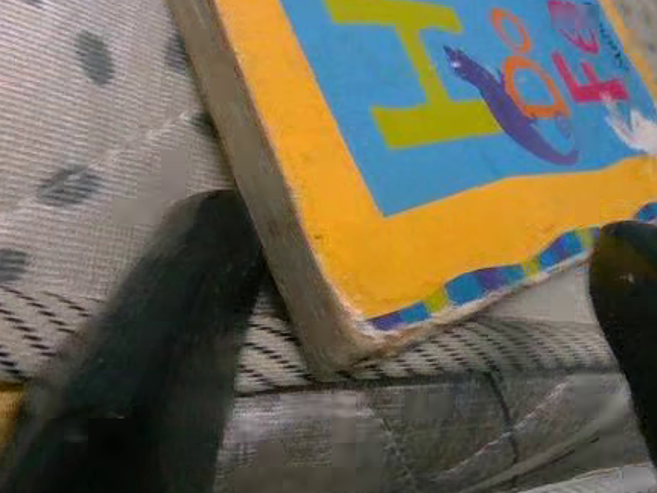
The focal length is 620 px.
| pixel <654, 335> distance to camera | 3.1 inches. |
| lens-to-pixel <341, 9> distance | 4.6 inches. |
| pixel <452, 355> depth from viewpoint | 4.6 inches. |
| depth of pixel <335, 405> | 4.0 inches. |
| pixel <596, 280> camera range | 3.7 inches. |
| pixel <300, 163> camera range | 3.8 inches. |
